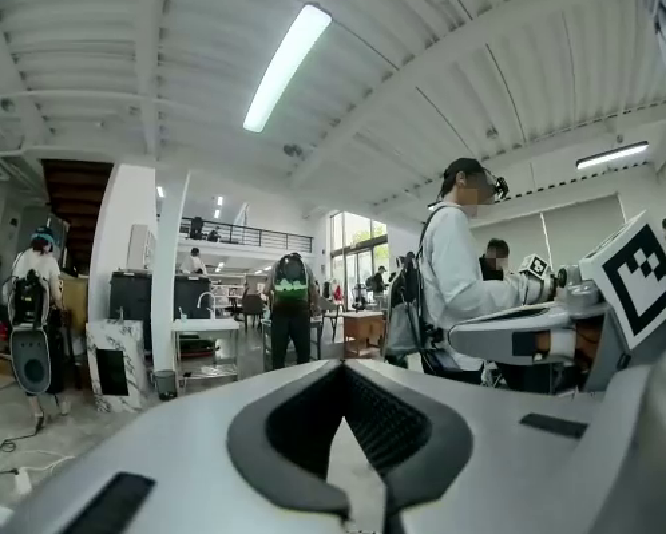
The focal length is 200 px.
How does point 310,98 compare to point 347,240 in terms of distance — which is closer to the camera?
point 310,98

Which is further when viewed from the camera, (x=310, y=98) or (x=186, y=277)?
(x=186, y=277)

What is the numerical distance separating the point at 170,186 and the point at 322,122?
1.899m

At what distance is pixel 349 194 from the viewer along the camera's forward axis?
3559 mm

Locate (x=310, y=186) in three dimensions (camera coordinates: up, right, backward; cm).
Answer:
(130.5, -36.3, -313.1)

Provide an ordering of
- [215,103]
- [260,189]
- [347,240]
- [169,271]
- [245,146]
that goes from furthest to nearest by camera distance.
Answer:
[347,240], [260,189], [245,146], [169,271], [215,103]

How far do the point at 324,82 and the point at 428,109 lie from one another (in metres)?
1.059

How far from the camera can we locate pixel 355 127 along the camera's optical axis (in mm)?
1716

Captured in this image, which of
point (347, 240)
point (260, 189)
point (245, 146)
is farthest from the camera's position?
point (347, 240)

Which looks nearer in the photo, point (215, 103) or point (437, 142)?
point (215, 103)

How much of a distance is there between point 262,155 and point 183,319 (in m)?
2.226

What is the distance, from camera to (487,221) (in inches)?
148.15

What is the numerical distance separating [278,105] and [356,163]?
1.344 metres

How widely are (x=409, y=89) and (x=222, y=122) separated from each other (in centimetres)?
187.4

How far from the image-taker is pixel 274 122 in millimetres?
1833

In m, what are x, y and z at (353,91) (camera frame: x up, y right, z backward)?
(1.592, 0.178, -1.471)

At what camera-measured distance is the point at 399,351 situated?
2.344ft

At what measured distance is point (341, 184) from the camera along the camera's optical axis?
3.185m

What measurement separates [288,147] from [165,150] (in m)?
1.626

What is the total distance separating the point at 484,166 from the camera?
88.49 inches

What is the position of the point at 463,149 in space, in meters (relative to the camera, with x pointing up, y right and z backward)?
(1.532, 1.689, -2.106)

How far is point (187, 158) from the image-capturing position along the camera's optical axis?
201.0cm

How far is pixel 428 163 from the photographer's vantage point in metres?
2.514
